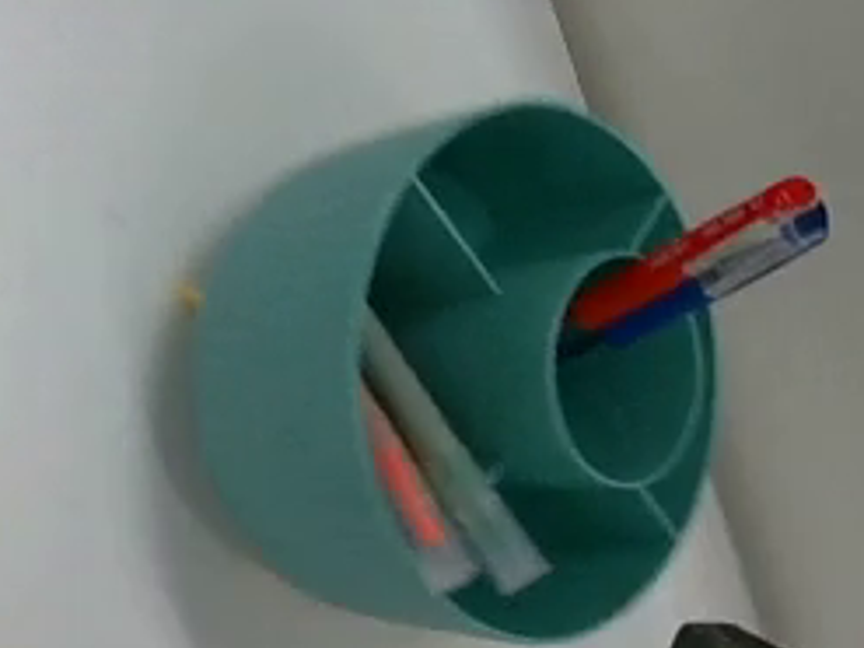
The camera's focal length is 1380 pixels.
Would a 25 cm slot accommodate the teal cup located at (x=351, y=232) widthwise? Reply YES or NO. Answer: YES
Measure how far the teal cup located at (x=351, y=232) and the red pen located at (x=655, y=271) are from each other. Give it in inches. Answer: The distance from the teal cup located at (x=351, y=232) to the red pen located at (x=655, y=271) is 3.1 in.
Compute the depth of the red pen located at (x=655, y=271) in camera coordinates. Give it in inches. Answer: Looking through the camera, the red pen located at (x=655, y=271) is about 13.8 in away.
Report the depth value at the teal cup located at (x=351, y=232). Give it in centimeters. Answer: From where the picture was taken, the teal cup located at (x=351, y=232) is about 34.4 cm away.
